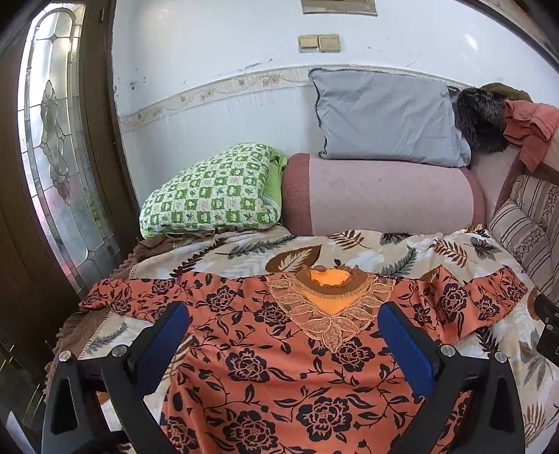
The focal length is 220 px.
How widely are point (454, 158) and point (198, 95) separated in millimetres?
1140

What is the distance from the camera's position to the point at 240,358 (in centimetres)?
32.5

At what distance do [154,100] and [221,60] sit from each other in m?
0.41

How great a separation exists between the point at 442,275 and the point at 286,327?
0.34 metres

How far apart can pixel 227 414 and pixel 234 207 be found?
53.4 cm

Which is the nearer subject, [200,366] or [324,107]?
[200,366]

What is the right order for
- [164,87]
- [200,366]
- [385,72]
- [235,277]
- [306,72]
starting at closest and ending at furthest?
1. [200,366]
2. [235,277]
3. [385,72]
4. [306,72]
5. [164,87]

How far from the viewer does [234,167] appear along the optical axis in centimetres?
71.5

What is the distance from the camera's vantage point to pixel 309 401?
23.8 centimetres

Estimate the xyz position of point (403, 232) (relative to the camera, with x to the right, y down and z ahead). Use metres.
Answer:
(0.408, 0.014, 0.656)

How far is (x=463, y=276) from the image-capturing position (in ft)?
1.38

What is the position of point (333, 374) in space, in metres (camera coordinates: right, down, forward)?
(0.083, 0.228, 0.283)

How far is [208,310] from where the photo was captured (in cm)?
41.6

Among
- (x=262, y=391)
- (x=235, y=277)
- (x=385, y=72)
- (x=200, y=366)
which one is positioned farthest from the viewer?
(x=385, y=72)

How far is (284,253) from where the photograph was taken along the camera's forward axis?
0.61 meters

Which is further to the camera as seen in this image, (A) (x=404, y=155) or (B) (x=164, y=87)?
(B) (x=164, y=87)

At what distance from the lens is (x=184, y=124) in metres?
0.94

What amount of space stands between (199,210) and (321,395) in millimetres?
592

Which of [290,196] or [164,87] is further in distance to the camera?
[164,87]

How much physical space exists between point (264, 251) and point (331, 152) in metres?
0.44

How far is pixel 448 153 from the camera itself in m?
0.65

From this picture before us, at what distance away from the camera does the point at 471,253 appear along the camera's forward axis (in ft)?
1.58

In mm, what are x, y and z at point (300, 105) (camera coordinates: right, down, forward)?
(84, -510, 833)
